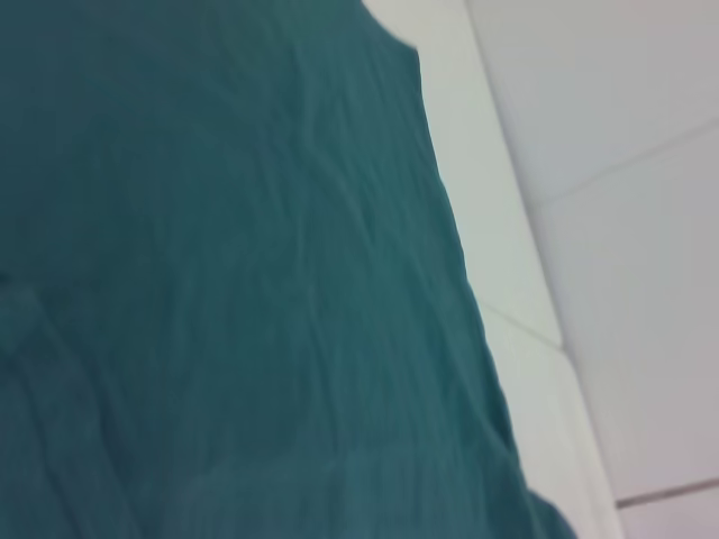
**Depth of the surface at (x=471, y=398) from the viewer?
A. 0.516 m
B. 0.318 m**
A. 0.516 m

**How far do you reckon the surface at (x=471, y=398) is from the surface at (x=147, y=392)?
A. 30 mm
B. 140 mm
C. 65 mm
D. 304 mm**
D. 304 mm

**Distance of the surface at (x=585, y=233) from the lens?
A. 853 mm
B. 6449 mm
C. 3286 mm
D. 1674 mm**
A. 853 mm

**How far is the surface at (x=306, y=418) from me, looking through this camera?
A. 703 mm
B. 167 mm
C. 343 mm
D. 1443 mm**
C. 343 mm

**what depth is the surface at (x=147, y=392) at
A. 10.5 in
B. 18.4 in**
A. 10.5 in

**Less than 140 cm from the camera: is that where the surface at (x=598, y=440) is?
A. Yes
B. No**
A. Yes

